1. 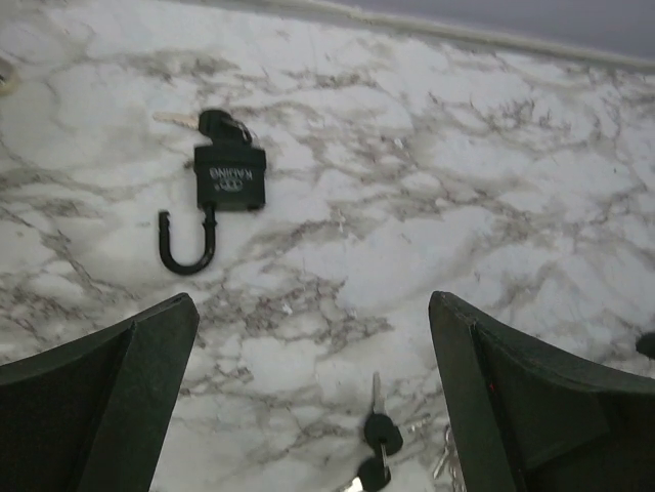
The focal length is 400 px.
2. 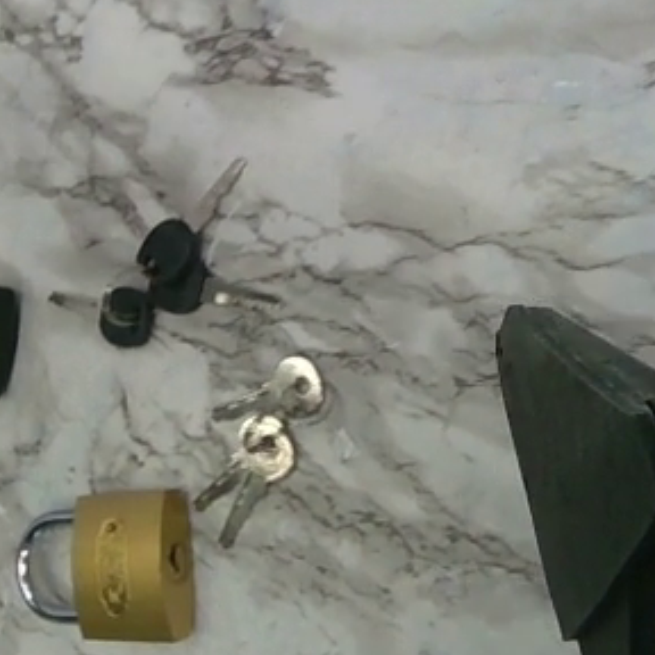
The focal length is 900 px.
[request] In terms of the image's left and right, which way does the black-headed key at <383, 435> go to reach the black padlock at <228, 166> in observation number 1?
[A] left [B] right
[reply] A
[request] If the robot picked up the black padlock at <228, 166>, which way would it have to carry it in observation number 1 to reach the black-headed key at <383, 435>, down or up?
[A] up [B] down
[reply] B
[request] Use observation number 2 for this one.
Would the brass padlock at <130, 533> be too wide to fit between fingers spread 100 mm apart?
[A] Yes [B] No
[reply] B
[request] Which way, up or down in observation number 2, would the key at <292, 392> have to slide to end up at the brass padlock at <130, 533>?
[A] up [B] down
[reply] B
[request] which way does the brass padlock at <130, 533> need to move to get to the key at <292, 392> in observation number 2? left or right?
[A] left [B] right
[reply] B
